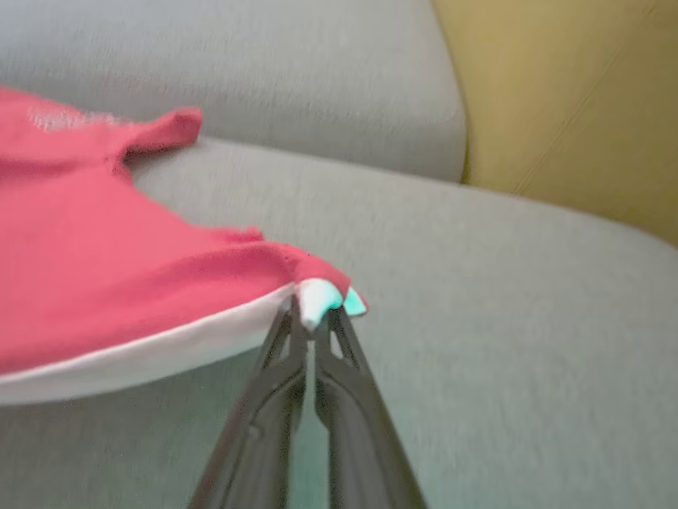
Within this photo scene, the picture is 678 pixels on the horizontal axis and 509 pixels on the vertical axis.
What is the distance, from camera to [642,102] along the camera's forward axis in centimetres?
35.5

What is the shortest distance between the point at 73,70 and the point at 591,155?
0.493 m

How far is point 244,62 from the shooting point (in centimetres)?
43.2

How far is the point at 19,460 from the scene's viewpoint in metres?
0.138

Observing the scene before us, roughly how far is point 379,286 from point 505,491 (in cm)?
11.4

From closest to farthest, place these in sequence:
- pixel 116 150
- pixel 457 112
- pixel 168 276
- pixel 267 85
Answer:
pixel 168 276
pixel 116 150
pixel 267 85
pixel 457 112

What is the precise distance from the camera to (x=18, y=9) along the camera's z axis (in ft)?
1.404

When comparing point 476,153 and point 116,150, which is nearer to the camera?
point 116,150

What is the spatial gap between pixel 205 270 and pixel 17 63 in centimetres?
38.8

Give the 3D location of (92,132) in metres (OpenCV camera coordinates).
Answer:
(-0.158, -0.079, 0.259)

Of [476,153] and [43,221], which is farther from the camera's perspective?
[476,153]

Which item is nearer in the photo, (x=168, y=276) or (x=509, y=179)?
(x=168, y=276)

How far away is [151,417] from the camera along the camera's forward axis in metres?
0.158

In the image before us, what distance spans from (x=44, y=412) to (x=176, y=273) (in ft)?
0.240

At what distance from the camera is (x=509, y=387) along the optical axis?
0.215m

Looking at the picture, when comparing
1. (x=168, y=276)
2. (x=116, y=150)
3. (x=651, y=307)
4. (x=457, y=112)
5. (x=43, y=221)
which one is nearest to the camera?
(x=168, y=276)

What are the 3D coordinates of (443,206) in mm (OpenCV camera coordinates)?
(76, -35, 317)

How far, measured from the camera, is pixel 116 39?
1.354 ft

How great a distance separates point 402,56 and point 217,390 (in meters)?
0.480

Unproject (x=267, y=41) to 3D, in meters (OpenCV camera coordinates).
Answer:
(-0.078, -0.232, 0.459)

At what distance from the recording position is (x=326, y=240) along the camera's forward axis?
25.4cm

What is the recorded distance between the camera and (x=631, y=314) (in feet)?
0.936

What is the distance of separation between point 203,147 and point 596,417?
0.954 ft
